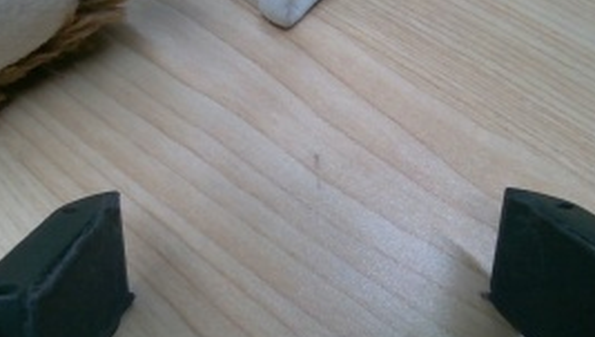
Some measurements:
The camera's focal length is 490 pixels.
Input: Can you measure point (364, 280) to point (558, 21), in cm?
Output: 10 cm
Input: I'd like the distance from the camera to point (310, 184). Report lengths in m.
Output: 0.11 m
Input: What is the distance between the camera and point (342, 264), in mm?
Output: 105 mm
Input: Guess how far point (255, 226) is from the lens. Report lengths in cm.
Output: 11 cm
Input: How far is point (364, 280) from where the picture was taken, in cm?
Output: 10 cm
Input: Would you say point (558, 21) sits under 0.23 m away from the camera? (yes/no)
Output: Yes
